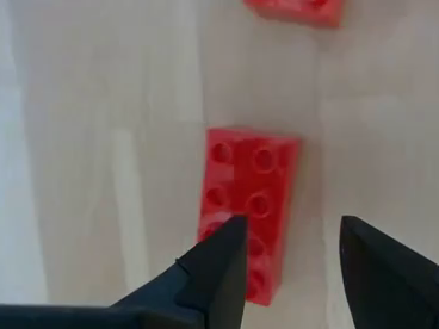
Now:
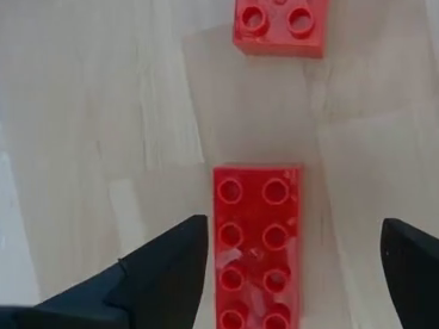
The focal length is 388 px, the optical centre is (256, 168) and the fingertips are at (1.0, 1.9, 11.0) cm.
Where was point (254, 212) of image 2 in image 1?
[241, 178]
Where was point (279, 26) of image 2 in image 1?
out of view
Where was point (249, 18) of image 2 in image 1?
out of view
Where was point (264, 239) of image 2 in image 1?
[248, 205]
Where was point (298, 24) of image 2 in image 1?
out of view
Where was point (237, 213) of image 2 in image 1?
[225, 177]
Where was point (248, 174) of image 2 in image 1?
[240, 140]
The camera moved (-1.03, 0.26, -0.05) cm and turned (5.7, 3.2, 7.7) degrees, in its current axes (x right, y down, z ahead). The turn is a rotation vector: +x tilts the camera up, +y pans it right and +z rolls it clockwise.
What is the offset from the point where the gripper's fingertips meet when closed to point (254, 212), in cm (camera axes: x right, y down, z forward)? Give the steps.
Same point in image 1: (241, 178)
Lens distortion: small
With the camera's turn undone = (241, 178) rotated by (-5.7, -3.2, -7.7) degrees = (223, 220)
Disparity in x = 223 − 254 = -31 px
Pixels from centre = 223 − 256 = -33 px
Depth = (focal length × move right − pixels from centre × move ahead) ÷ disparity = (388 × (-1.03) − (-33) × (-0.05)) ÷ (-31) = (-399.64 − 1.65) ÷ (-31) = -401.29 ÷ (-31) = 12.9 cm
Right of the camera = (x − centre x) × depth ÷ focal length = (254 − 256) × 12.9 ÷ 388 = -0.1 cm
Down from the camera = (y − centre y) × depth ÷ focal length = (212 − 168) × 12.9 ÷ 388 = 1.5 cm
Offset = (right, down, depth) − fingertips = (-0.1, 1.5, 12.9) − (1.0, 1.9, 11.0) = (-1.1, -0.4, 1.9) cm
Between the fingers? no
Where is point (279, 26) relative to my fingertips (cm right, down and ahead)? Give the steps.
Same point in image 1: out of view, so can't triangulate
Depth ≈ 13.3 cm
Right of the camera = (x − centre x) × depth ÷ focal length = (279 − 256) × 13.3 ÷ 388 = 0.8 cm
Down from the camera = (y − centre y) × depth ÷ focal length = (26 − 168) × 13.3 ÷ 388 = -4.9 cm
Offset = (right, down, depth) − fingertips = (0.8, -4.9, 13.3) − (1.0, 1.9, 11.0) = (-0.2, -6.8, 2.3) cm
Between the fingers? no
